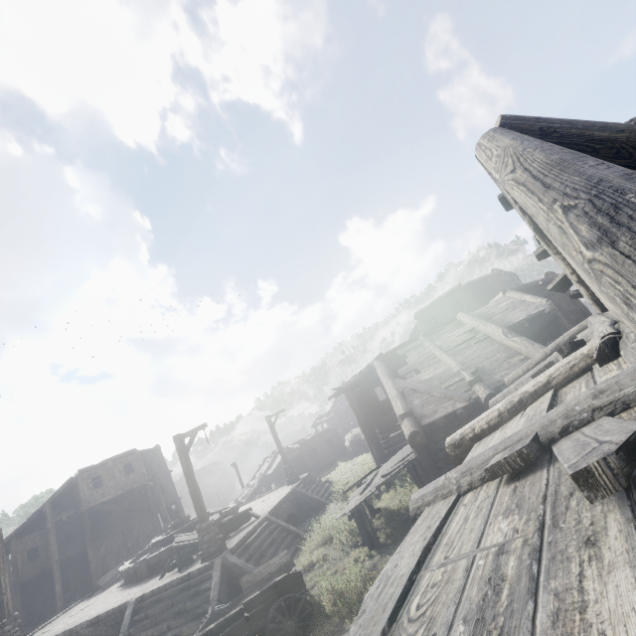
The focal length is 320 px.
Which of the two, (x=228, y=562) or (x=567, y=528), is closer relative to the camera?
(x=567, y=528)

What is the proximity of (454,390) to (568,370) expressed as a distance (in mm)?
7343

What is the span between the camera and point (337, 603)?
304 inches

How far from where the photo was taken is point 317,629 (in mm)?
7469

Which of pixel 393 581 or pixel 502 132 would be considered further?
pixel 502 132

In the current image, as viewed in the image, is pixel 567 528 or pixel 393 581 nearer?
pixel 567 528

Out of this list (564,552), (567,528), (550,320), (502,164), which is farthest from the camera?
(550,320)

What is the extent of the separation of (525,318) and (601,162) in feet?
41.3

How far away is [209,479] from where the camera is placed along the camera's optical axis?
7594cm

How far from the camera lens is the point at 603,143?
13.5 feet

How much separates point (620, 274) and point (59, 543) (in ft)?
132

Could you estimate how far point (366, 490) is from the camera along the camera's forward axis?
10.9 metres

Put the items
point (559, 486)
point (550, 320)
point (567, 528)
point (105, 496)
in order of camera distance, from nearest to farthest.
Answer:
point (567, 528) → point (559, 486) → point (550, 320) → point (105, 496)

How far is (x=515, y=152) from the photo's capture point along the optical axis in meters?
2.85

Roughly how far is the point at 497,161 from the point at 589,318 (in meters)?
5.68

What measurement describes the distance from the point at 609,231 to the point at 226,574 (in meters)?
13.9

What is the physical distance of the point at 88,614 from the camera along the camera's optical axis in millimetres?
12992

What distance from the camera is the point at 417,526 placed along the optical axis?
9.08ft

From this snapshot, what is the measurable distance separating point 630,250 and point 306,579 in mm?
12417

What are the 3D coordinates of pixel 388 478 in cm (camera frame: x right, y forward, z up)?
(227, 1031, -520)

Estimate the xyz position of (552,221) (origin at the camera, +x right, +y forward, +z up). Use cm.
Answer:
(133, 180, 55)

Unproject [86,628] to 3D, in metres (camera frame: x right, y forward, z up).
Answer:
(-8.45, 11.63, -11.36)

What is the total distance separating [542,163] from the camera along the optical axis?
2256mm
